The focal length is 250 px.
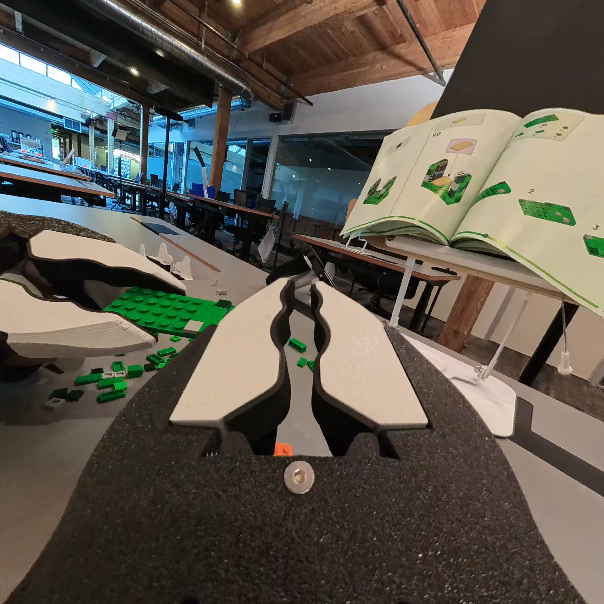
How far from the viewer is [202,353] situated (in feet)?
0.270

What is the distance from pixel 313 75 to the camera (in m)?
4.644

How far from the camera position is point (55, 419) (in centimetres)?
17.0

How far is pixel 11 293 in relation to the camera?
124 millimetres

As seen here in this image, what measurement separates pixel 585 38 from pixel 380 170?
24.2 centimetres

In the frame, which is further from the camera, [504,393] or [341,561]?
[504,393]

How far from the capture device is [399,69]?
3.603 meters

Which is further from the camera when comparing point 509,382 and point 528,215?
point 509,382

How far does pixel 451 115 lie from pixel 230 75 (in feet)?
17.321

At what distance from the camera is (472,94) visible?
0.347m

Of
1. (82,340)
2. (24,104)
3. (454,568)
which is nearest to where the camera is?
(454,568)

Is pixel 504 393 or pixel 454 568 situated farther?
pixel 504 393

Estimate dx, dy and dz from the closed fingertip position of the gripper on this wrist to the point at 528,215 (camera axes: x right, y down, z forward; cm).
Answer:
(22.1, -7.5, 10.5)

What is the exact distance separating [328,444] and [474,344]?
3351 millimetres

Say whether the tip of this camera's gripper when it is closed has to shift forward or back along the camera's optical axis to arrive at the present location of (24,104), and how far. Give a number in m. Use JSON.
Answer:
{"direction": "forward", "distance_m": 4.785}

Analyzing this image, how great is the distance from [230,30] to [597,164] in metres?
5.886

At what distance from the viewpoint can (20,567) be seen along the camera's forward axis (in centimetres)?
10.7

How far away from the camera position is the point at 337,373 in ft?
0.249

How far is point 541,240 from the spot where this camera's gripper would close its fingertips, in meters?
0.250

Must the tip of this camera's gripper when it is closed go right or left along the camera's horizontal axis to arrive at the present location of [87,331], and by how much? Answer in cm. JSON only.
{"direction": "left", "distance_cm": 10.4}

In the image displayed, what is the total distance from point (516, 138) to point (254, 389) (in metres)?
0.399

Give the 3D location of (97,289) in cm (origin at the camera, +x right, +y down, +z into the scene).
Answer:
(-13.7, -0.8, 16.9)

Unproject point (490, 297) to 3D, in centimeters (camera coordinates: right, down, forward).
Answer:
(230.1, -5.2, 309.2)

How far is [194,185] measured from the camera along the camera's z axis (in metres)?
3.793

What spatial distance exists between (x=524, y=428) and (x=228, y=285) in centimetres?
49.7

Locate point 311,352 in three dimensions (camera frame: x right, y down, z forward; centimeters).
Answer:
(1.3, 6.8, 33.9)

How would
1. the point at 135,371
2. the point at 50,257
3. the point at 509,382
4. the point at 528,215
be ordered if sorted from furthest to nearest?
the point at 509,382 > the point at 528,215 > the point at 135,371 > the point at 50,257
